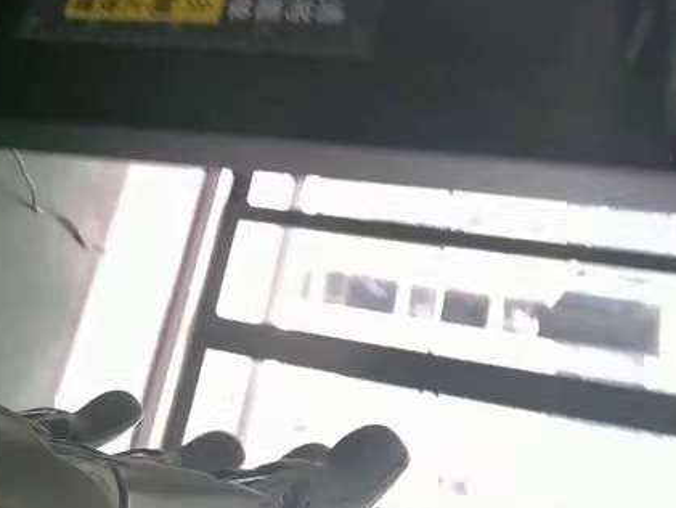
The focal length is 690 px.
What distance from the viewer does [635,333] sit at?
6.263 ft

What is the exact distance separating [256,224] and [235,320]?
0.311m

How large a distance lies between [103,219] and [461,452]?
140.3 cm

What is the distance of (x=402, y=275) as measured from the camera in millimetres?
2034

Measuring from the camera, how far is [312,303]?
79.38 inches

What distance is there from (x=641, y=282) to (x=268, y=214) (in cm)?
102.1

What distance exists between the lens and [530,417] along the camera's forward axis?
1.835 meters

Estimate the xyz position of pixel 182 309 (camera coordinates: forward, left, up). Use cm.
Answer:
(191.4, 44.3, -15.7)

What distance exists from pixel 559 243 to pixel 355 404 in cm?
72.3

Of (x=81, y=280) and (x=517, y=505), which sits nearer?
(x=81, y=280)

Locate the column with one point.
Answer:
(312, 39)

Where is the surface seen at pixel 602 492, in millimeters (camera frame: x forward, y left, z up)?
(1744, -614, -566)

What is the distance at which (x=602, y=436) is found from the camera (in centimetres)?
180.2

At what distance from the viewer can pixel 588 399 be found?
1843 mm

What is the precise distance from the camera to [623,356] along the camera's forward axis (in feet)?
6.170

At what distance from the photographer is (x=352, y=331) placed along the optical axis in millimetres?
1971

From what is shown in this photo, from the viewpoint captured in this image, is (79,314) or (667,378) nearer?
(79,314)
